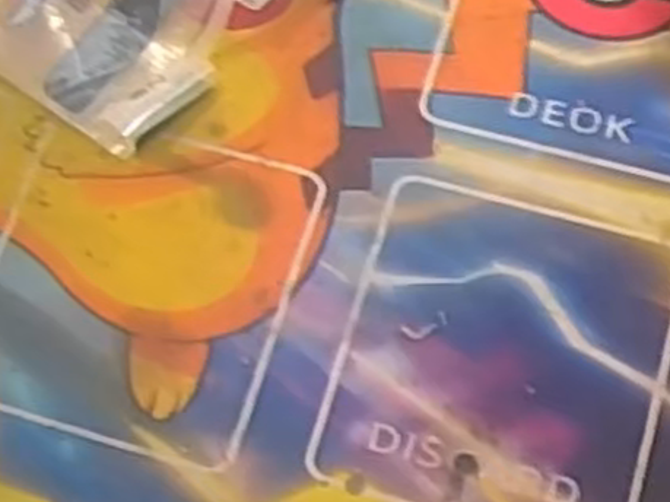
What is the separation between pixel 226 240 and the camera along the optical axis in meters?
0.273

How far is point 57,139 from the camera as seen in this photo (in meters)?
0.290

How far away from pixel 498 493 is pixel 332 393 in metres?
0.044

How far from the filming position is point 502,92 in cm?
27.5

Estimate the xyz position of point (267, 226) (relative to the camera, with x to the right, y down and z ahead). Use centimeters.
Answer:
(-1.6, -0.6, 27.5)

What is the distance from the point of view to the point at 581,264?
259mm

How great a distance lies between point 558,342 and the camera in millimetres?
253

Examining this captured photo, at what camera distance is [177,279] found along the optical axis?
0.273m

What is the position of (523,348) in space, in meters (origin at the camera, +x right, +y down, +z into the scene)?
(0.043, 0.022, 0.254)

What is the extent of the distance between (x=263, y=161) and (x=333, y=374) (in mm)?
57

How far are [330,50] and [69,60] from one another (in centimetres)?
6.7

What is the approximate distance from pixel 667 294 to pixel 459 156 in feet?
0.198

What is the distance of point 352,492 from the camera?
25.1 cm

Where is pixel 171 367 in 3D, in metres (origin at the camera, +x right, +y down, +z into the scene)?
(-0.038, 0.027, 0.267)

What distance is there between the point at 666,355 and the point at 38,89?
169mm

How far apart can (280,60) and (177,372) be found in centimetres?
8.3

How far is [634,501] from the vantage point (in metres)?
0.242

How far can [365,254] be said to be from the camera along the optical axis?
26.8cm

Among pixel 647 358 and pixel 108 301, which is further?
pixel 108 301

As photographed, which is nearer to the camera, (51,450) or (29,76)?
(51,450)
